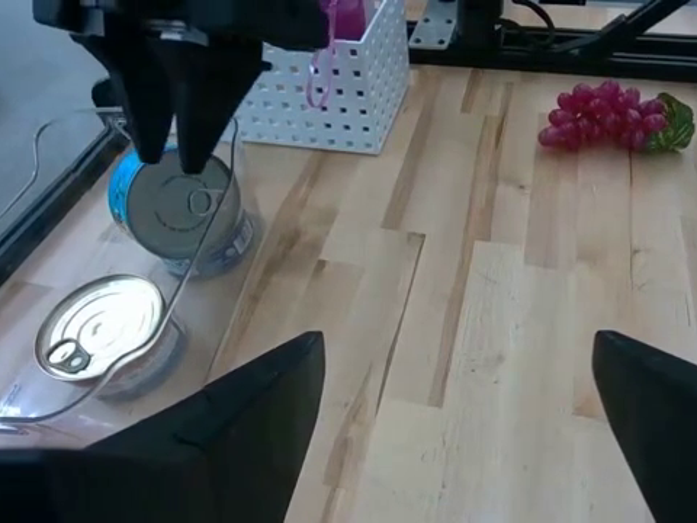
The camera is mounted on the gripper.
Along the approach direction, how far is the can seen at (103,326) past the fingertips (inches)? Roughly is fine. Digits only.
8
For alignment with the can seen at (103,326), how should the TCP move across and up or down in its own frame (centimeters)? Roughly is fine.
23 left and 10 down
